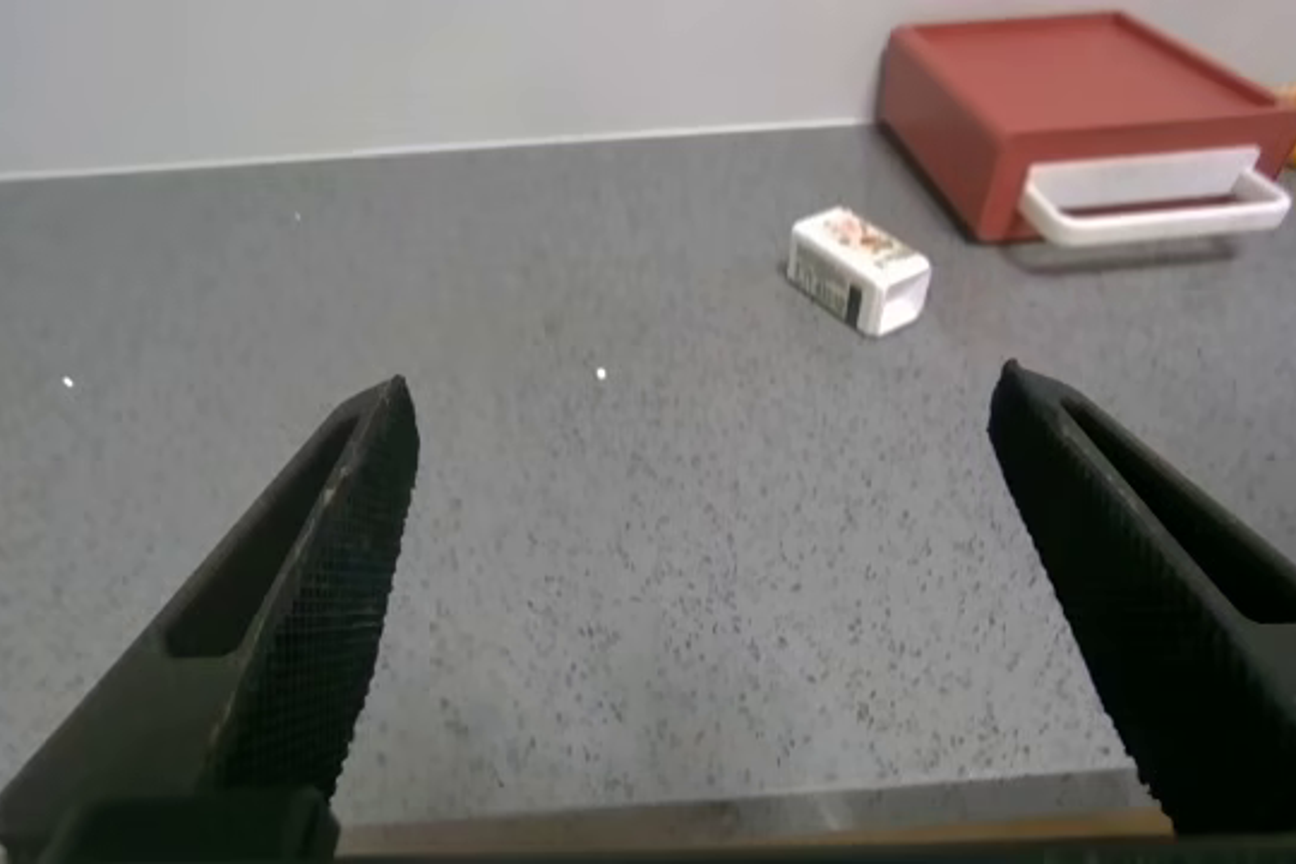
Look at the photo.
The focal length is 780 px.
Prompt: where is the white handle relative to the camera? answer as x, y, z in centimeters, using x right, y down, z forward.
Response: (36.3, -16.5, 49.0)

